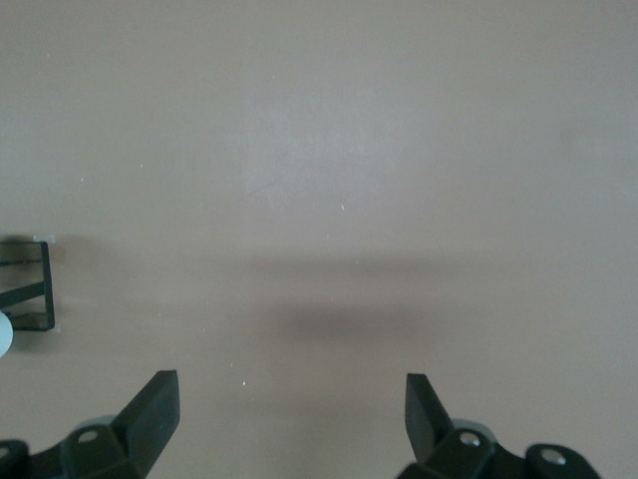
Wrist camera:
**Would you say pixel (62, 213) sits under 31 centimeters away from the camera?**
no

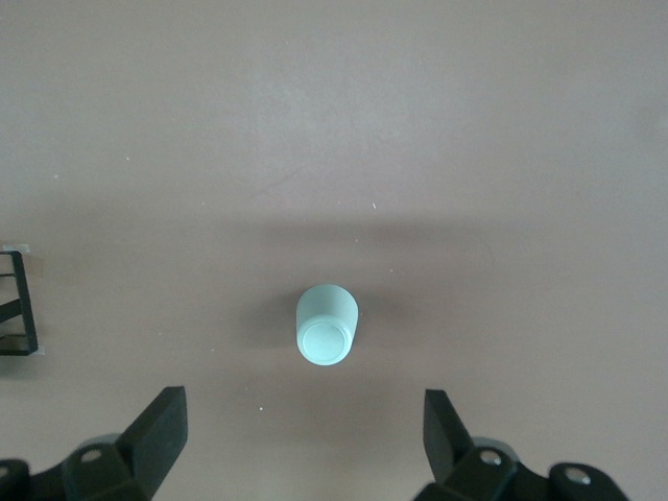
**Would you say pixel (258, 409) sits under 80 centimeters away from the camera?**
yes

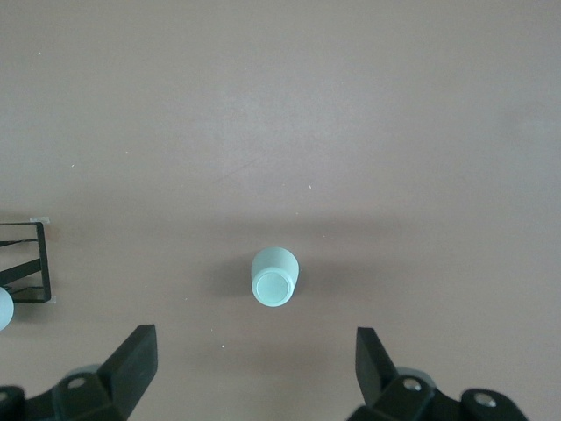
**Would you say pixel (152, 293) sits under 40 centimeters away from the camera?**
no

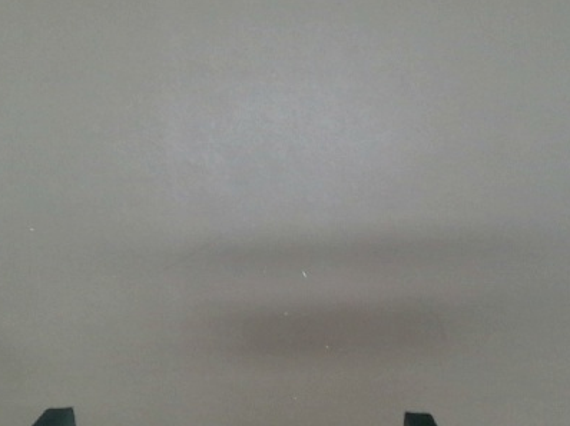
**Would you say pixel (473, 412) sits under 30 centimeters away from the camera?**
no

